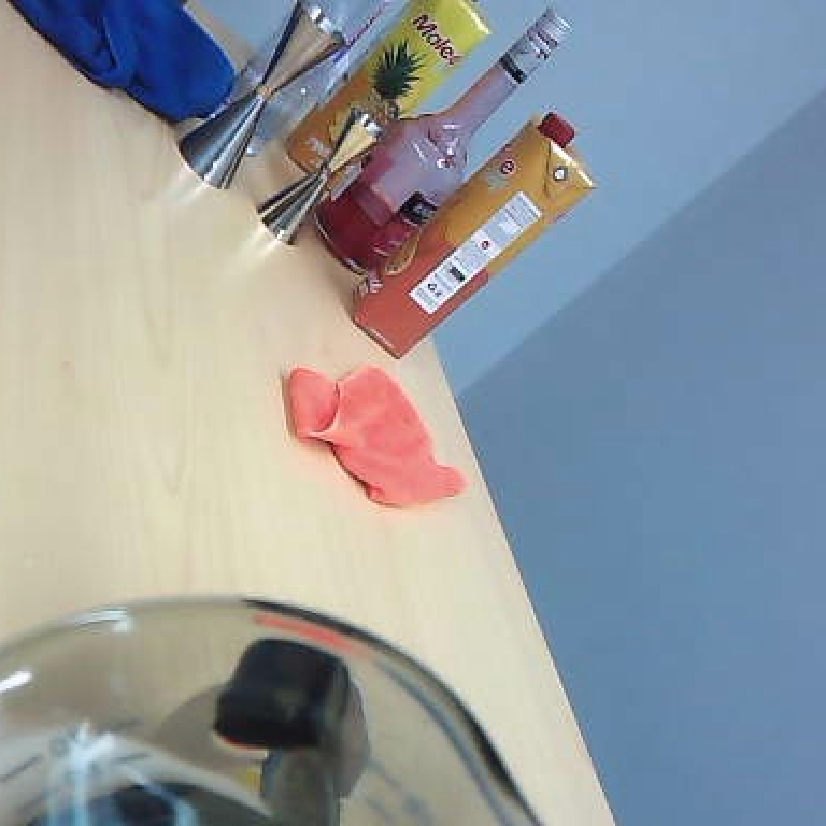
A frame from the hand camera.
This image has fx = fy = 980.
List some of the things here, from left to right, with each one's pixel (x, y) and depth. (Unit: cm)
1. blue cloth: [151, 50]; 86.8 cm
2. metal jigger: [216, 149]; 86.5 cm
3. clear glass bottle: [274, 121]; 95.9 cm
4. metal jigger: [285, 214]; 90.7 cm
5. pink cloth: [373, 429]; 75.8 cm
6. clear glass bottle: [418, 164]; 93.6 cm
7. yellow pineapple juice carton: [429, 39]; 98.3 cm

